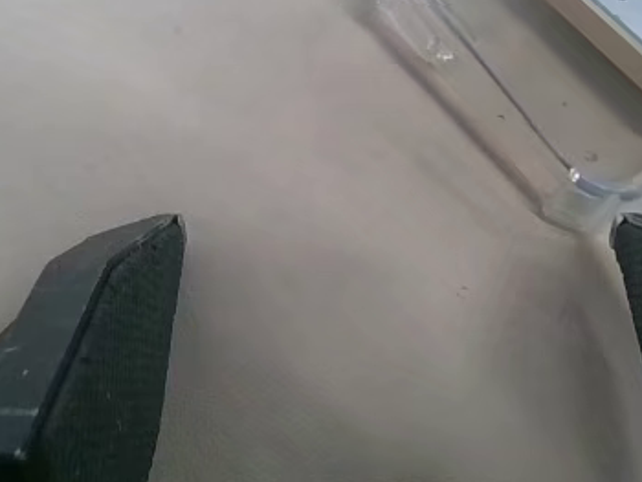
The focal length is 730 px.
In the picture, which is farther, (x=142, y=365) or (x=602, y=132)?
(x=602, y=132)

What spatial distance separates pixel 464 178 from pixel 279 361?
0.043 metres

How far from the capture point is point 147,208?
4.24 inches

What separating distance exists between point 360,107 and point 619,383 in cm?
5.9

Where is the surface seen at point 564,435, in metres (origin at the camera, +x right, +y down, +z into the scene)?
(0.032, 0.026, 0.095)

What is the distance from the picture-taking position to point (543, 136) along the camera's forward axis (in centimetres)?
11.7

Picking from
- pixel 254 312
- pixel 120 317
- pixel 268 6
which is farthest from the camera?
pixel 268 6

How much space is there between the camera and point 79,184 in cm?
10.9

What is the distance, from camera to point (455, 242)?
0.110 m

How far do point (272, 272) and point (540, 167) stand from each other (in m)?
0.046

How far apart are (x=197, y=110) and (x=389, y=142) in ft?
0.105

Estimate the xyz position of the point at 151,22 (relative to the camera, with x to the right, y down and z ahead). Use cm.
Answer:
(-3.0, -3.9, 12.6)

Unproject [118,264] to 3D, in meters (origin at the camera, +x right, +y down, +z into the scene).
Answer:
(-0.022, 0.003, 0.079)

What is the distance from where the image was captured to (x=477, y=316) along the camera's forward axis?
0.104 m

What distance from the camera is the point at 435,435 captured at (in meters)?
0.094

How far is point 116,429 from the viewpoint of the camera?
0.073 meters

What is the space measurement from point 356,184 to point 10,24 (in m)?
0.066

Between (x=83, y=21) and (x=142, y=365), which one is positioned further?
(x=83, y=21)

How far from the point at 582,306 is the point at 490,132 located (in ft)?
0.109

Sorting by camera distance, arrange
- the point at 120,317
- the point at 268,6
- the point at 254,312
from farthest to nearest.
the point at 268,6 → the point at 254,312 → the point at 120,317

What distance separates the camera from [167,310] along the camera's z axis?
0.095m

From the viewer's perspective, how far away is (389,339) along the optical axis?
0.101 metres

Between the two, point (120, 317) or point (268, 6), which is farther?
point (268, 6)
